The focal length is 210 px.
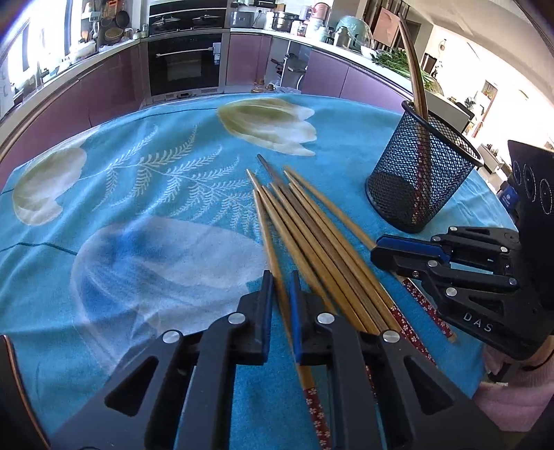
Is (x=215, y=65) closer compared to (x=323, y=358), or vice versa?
(x=323, y=358)

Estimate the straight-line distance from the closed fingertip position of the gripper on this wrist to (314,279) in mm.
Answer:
23

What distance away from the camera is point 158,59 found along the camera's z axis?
1.365 meters

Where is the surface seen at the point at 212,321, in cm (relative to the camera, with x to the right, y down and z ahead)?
(-3.8, 5.6, 10.8)

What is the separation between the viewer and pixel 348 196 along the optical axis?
0.190 m

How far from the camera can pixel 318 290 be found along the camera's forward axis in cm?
12.9

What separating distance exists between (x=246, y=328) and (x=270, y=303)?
2.2 cm

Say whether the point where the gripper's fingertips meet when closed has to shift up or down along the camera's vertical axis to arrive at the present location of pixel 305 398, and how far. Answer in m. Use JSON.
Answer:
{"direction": "down", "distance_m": 0.063}

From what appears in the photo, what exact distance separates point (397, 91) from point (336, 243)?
0.810 meters

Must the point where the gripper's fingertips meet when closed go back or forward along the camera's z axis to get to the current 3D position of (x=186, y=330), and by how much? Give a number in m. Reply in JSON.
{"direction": "back", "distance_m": 0.029}

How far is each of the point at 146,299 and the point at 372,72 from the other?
1029 mm

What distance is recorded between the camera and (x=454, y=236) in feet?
0.423

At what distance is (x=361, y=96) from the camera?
0.801m

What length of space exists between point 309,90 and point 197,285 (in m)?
1.431

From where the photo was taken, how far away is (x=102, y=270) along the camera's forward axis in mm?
107

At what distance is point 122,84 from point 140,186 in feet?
5.699

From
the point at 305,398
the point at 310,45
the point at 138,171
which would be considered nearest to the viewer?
the point at 305,398

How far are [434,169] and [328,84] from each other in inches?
45.34

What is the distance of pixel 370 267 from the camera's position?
14.8 cm

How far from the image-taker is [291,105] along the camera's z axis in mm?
272

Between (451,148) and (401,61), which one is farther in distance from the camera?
(401,61)

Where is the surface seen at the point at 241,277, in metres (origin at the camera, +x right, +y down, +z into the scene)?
(-0.023, 0.034, 0.129)

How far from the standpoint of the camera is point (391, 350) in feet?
0.187

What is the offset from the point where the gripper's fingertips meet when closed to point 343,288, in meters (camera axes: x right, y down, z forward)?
(0.042, 0.008, 0.000)

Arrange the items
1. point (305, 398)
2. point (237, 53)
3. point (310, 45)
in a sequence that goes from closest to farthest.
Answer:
point (305, 398) → point (310, 45) → point (237, 53)

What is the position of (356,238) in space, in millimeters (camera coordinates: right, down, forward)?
(61, 12, 163)

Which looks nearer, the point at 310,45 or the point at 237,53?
the point at 310,45
